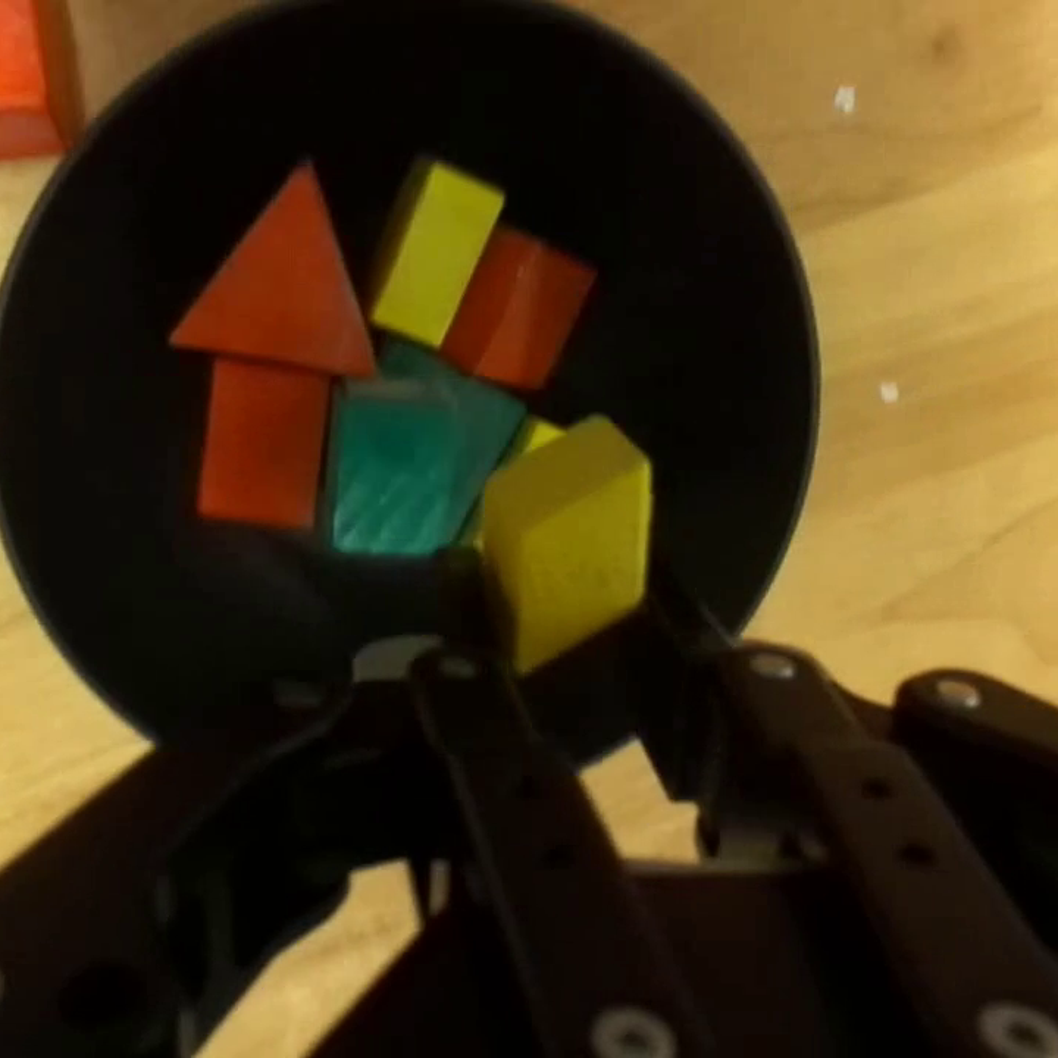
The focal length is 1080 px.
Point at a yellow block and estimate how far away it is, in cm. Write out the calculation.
Pixel: (573, 494)
Edges: (552, 443), (598, 631)
Apparent size = sqrt((598 - 552)^2 + (631 - 443)^2) = 194 px
Actual size: about 2.6 cm
Depth = focal length * actual size / apparent size = 1080 * 2.6 / 194 = 14.5 cm
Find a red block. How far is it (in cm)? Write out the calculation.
Pixel: (272, 313)
Edges: (235, 249), (373, 352)
Apparent size = sqrt((373 - 235)^2 + (352 - 249)^2) = 172 px
Actual size: about 3.6 cm
Depth = focal length * actual size / apparent size = 1080 * 3.6 / 172 = 22.6 cm
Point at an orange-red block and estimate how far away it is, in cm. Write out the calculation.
Pixel: (526, 291)
Edges: (488, 380), (548, 245)
Apparent size = sqrt((548 - 488)^2 + (380 - 245)^2) = 148 px
Actual size: about 3.4 cm
Depth = focal length * actual size / apparent size = 1080 * 3.4 / 148 = 24.8 cm
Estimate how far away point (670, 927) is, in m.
0.09
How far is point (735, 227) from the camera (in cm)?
22.0
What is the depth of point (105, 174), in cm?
20.6
